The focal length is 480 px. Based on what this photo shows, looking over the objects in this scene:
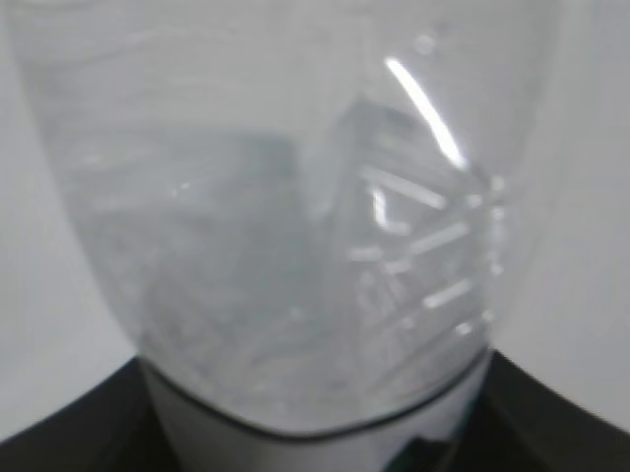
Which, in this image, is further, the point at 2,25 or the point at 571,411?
the point at 2,25

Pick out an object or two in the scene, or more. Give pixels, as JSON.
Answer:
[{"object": "bottle", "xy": [295, 196]}]

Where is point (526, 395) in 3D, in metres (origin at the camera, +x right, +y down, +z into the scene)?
(0.033, 0.028, 0.077)

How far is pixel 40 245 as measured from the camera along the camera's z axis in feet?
0.974

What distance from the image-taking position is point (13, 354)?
10.80 inches

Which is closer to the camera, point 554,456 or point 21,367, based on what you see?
point 554,456

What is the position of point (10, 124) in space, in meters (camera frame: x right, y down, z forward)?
(-0.174, -0.053, 0.276)

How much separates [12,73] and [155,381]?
0.271 m

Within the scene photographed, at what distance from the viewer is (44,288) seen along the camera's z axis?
0.984 feet

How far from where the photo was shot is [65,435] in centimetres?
6.6

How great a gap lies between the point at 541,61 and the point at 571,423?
1.106 ft

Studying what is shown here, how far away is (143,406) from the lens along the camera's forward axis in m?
0.074

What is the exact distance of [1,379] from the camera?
267 millimetres

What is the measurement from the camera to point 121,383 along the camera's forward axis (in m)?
0.081

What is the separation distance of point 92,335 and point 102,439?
310 millimetres

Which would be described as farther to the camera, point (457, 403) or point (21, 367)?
point (21, 367)

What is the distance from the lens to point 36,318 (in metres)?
0.293

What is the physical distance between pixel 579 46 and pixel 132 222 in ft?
1.051
